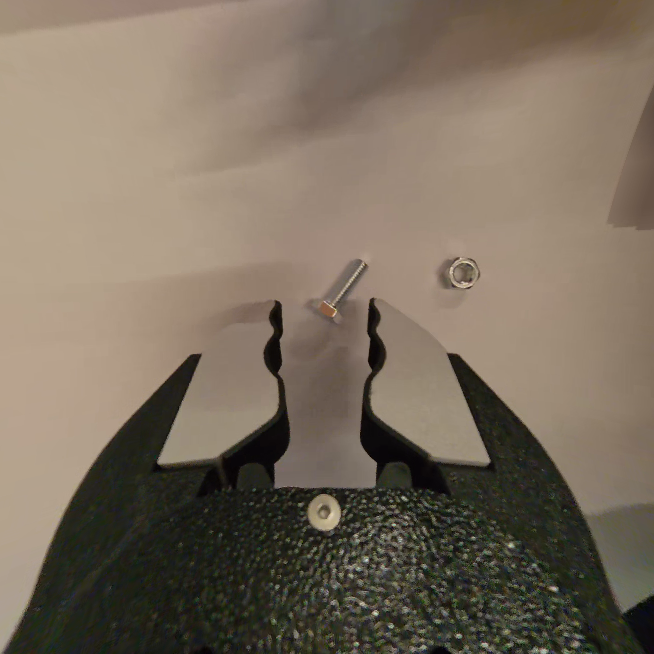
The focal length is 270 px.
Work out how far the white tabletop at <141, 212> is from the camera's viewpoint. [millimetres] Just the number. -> 160
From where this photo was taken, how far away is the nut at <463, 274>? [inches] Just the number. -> 6.1
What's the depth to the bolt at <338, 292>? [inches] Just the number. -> 6.1
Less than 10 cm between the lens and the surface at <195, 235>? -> nope
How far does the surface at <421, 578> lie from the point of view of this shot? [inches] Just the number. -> 1.7
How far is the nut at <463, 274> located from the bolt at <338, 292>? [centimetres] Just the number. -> 7.2
